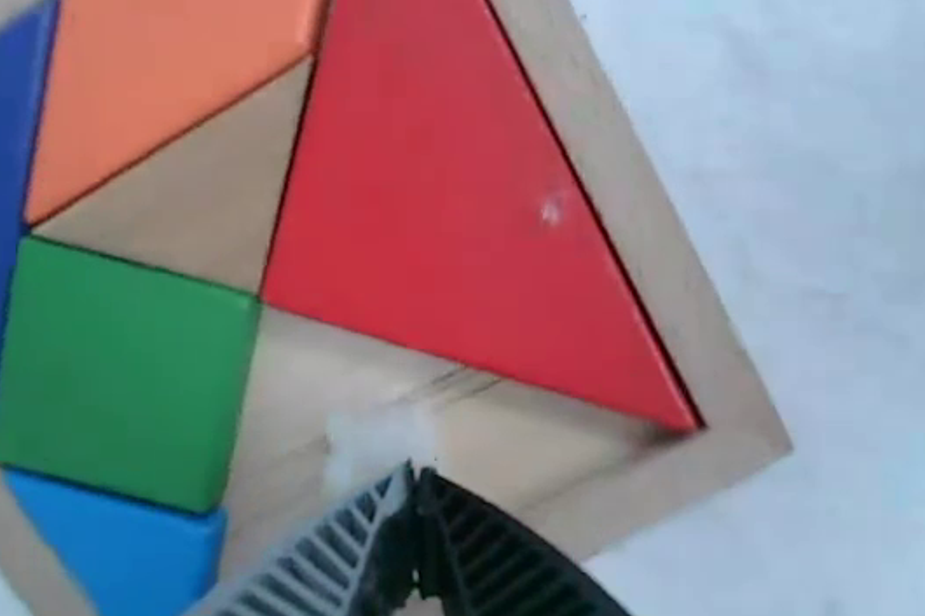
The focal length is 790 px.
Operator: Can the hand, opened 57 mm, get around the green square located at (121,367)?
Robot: Yep.
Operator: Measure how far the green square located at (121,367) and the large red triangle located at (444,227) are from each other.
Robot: About 51 mm.
